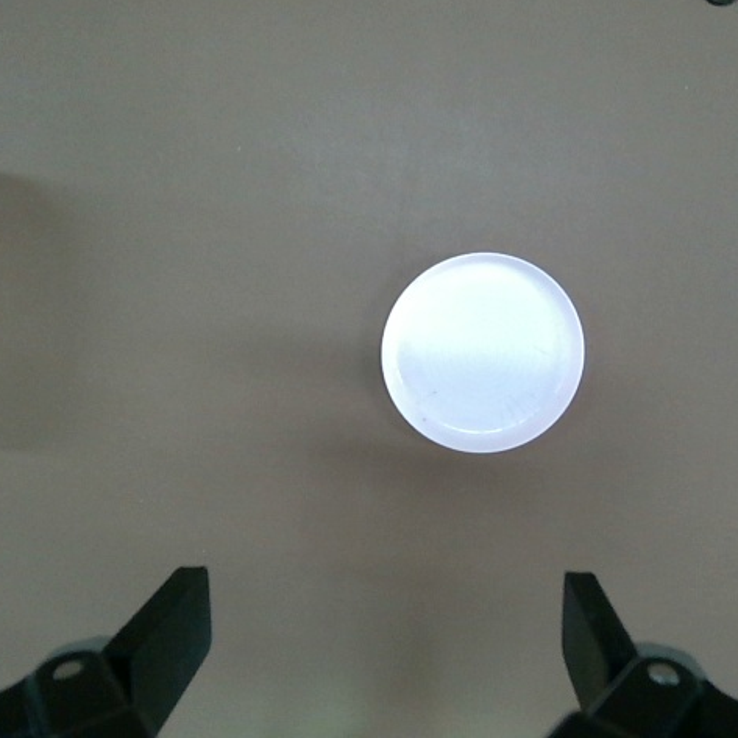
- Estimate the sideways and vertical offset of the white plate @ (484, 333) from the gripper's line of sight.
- right: 6.3 centimeters, up: 4.4 centimeters
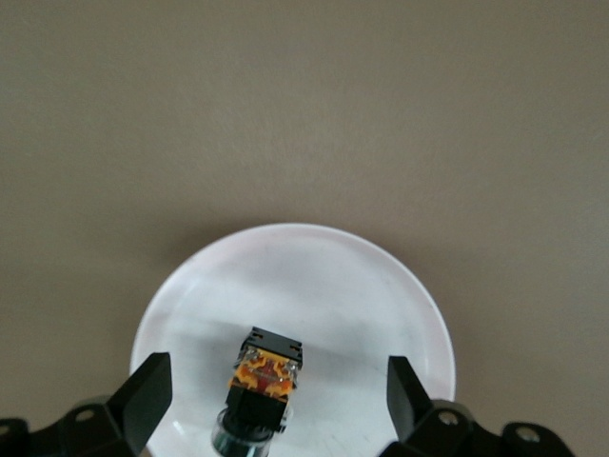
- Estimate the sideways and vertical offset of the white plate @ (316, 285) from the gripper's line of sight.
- right: 1.7 centimeters, up: 2.2 centimeters
